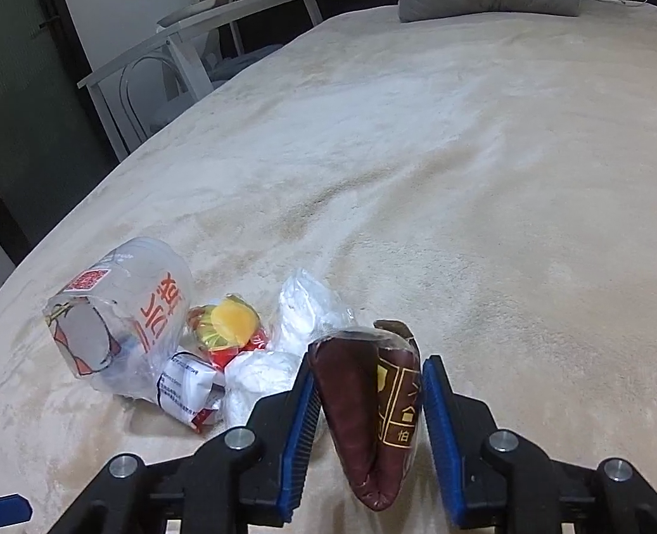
farther from camera (pixel x=75, y=76 vs pixel x=140, y=74) = pixel x=140, y=74
farther from camera (pixel x=242, y=362 vs pixel x=347, y=344) = pixel x=242, y=362
farther from camera (pixel x=170, y=489 vs pixel x=650, y=465) = pixel x=650, y=465
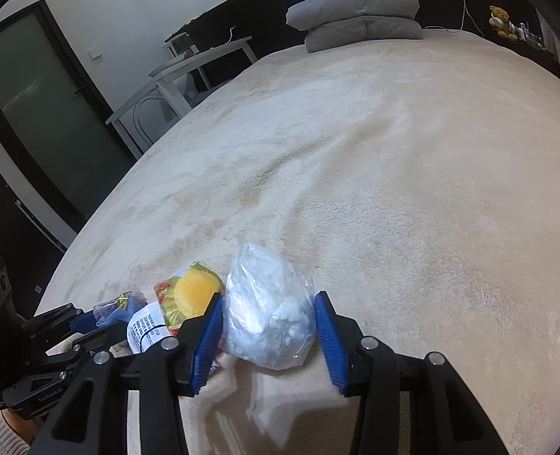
farther from camera (pixel x=284, y=360 vs pixel x=127, y=165) = pixel x=127, y=165
farther from camera (pixel x=69, y=300 vs pixel x=81, y=178) = pixel x=81, y=178
farther from camera (pixel x=286, y=306 vs pixel x=215, y=384) = pixel x=215, y=384
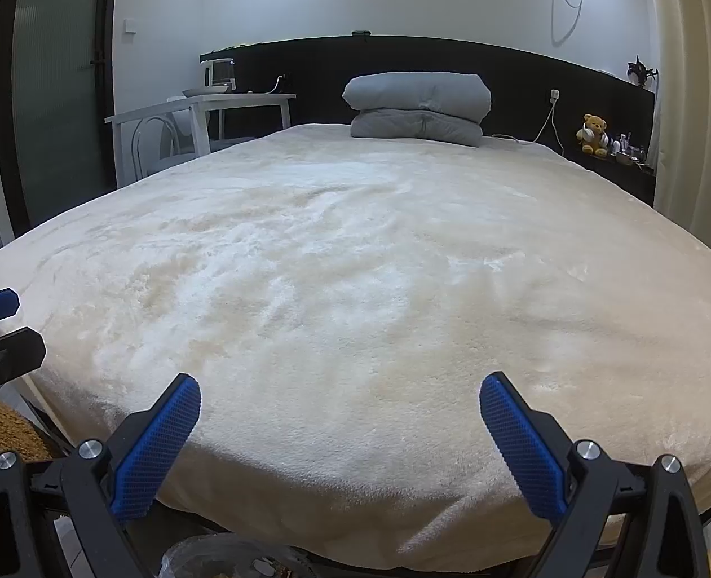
farther from camera (pixel x=382, y=47 vs pixel x=132, y=115) = pixel x=382, y=47
farther from camera (pixel x=235, y=31 vs pixel x=248, y=383) = pixel x=235, y=31
farther from camera (pixel x=488, y=233 vs pixel x=157, y=135) = pixel x=157, y=135
